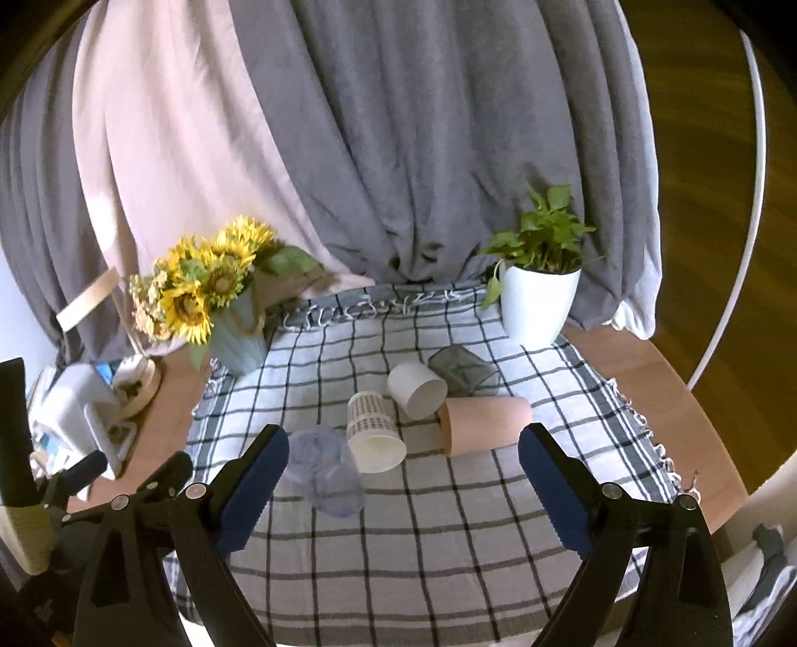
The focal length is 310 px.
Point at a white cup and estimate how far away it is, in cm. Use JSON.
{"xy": [416, 387], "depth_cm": 38.8}
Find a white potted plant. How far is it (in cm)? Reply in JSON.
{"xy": [541, 261], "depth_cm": 45.8}
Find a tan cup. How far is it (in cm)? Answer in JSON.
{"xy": [474, 425], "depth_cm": 33.4}
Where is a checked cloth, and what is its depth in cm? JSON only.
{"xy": [452, 553], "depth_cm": 27.1}
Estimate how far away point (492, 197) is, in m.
0.536
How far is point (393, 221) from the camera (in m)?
0.544
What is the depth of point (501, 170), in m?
0.476
